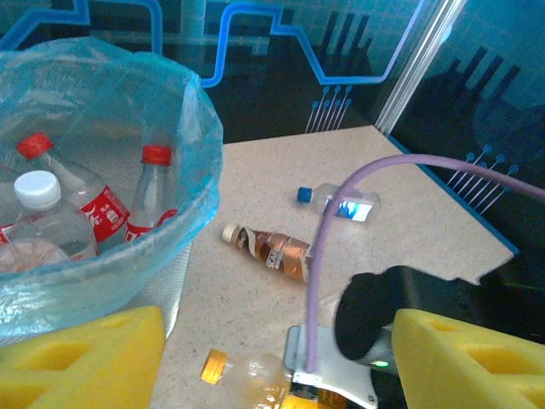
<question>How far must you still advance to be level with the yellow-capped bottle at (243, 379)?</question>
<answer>Approximately 20.5 centimeters</answer>
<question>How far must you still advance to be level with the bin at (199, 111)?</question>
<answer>Approximately 23.5 centimeters</answer>
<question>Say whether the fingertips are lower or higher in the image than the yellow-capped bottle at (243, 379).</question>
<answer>Higher</answer>
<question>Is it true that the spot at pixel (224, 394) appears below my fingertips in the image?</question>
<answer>Yes</answer>
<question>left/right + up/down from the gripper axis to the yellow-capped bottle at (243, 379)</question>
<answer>Left 4.3 centimeters and down 31.8 centimeters</answer>
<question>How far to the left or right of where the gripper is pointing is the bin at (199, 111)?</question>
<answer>Left 7.1 centimeters</answer>
